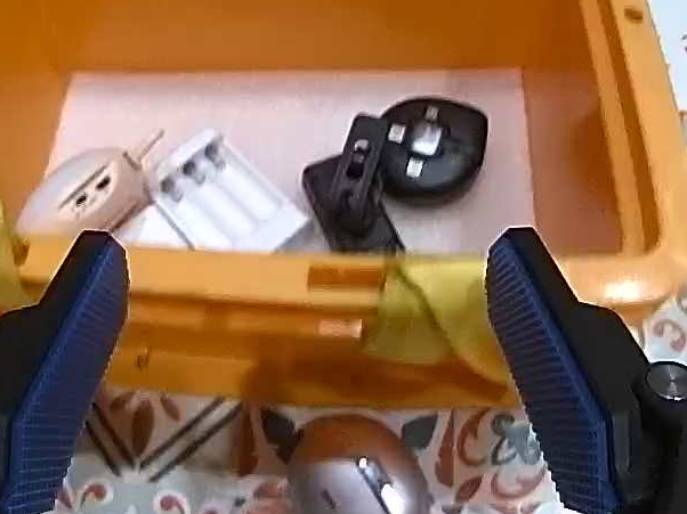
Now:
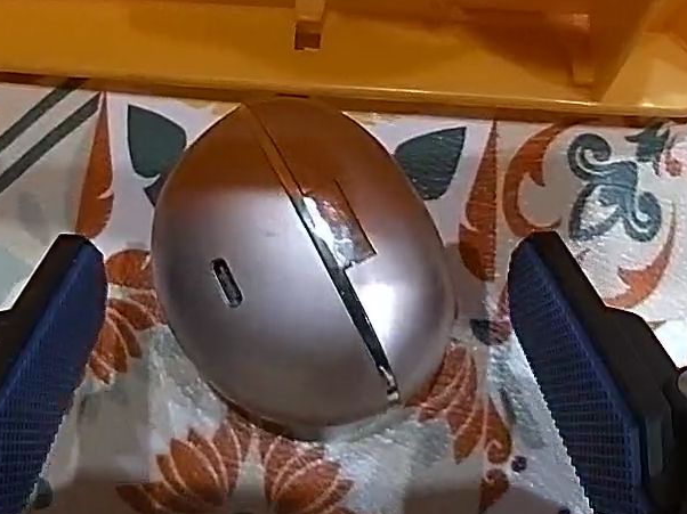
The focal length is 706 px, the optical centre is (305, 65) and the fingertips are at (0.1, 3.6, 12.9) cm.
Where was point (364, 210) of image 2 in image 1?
[387, 464]
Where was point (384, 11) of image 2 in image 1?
[395, 363]
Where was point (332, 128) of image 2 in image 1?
[371, 428]
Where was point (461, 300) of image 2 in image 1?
[436, 497]
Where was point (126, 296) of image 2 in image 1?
[269, 504]
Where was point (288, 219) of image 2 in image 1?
[354, 471]
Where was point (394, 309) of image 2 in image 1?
[403, 506]
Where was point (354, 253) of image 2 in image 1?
[383, 482]
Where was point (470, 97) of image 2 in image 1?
[440, 403]
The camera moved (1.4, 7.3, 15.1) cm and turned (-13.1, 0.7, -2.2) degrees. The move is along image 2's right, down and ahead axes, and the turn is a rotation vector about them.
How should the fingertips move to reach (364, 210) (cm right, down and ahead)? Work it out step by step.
Match in image 1: (387, 464)
Lens distortion: too large to triangulate
Depth: about 11.8 cm
Right of the camera = (x - centre x) * depth / focal length = (364 - 305) * 11.8 / 706 = 1.0 cm
Down from the camera = (y - centre y) * depth / focal length = (210 - 65) * 11.8 / 706 = 2.4 cm
Offset = (right, down, depth) - fingertips = (1.0, 2.4, 11.8) - (0.1, 3.6, 12.9) = (0.9, -1.2, -1.1) cm
If I closed now, would that point be between the fingertips? maybe
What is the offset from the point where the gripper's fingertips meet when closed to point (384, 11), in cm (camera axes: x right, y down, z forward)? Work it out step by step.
Match in image 1: (395, 363)
Lens distortion: too large to triangulate
Depth: about 14.8 cm
Right of the camera = (x - centre x) * depth / focal length = (384 - 305) * 14.8 / 706 = 1.7 cm
Down from the camera = (y - centre y) * depth / focal length = (11 - 65) * 14.8 / 706 = -1.1 cm
Offset = (right, down, depth) - fingertips = (1.7, -1.1, 14.8) - (0.1, 3.6, 12.9) = (1.6, -4.7, 1.9) cm
If I closed now, would that point be between the fingertips? no
